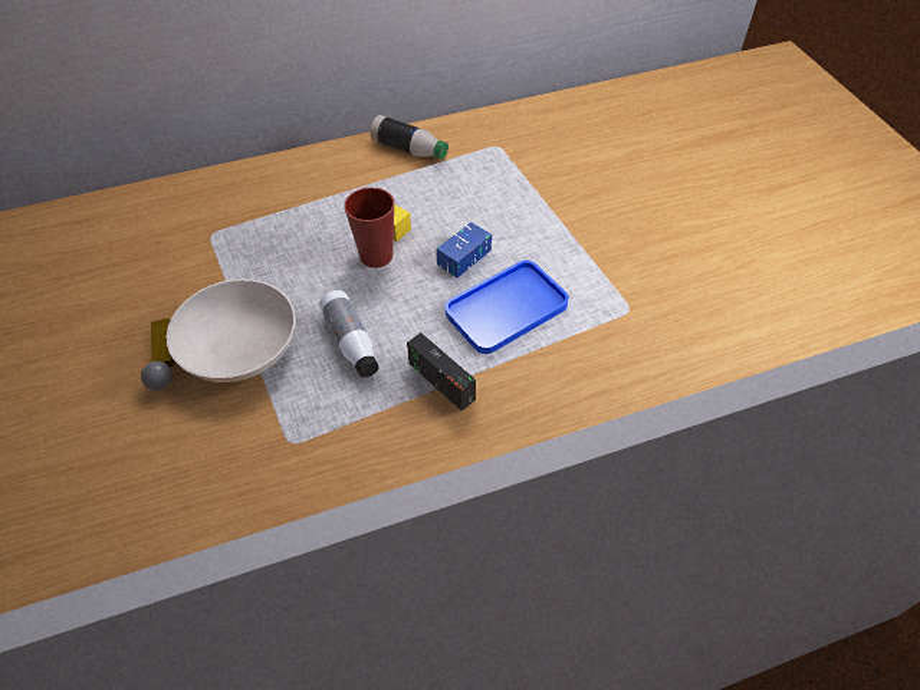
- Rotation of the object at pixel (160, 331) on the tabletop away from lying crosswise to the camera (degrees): 74
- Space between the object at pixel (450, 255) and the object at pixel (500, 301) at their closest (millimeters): 38
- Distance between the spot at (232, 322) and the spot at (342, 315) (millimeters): 174
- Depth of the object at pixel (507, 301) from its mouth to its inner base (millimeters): 10
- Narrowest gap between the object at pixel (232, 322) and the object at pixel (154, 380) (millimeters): 15
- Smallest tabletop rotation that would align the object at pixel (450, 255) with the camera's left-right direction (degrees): 48
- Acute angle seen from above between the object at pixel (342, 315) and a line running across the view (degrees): 64
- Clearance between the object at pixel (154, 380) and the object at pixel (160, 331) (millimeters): 8
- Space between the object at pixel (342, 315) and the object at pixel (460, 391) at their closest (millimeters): 43
